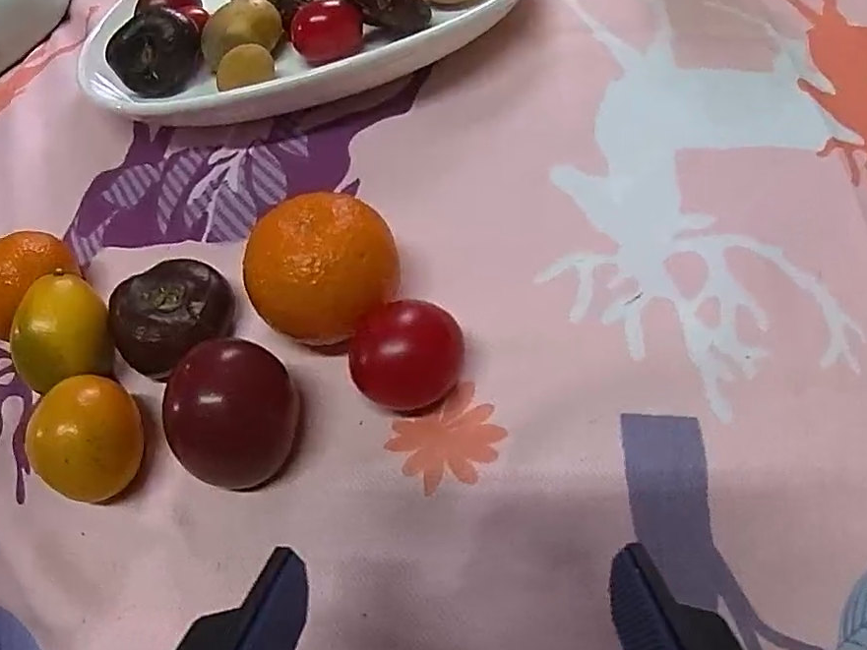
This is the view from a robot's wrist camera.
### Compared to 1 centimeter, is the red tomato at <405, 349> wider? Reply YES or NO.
YES.

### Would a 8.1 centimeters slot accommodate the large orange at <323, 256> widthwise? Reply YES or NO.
YES.

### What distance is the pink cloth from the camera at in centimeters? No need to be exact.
17

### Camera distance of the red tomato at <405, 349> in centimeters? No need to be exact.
16

